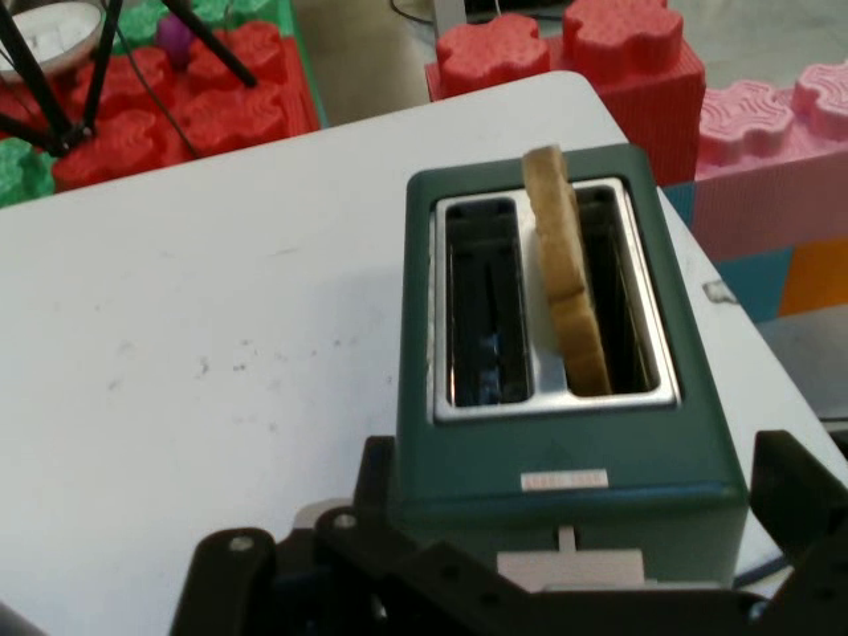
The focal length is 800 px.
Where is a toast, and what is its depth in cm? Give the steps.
Location: (566, 285)
Edge pixels: (542, 277), (584, 269)
Span in the image = sqrt((584 - 542)^2 + (277 - 269)^2) = 43 px
True span: about 1.6 cm
Depth = focal length * true span / span in the image = 800 * 1.6 / 43 = 29.8 cm
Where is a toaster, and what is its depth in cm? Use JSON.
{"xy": [571, 457], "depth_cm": 29.2}
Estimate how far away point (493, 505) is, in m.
0.286
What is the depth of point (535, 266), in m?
0.362
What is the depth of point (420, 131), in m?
0.727
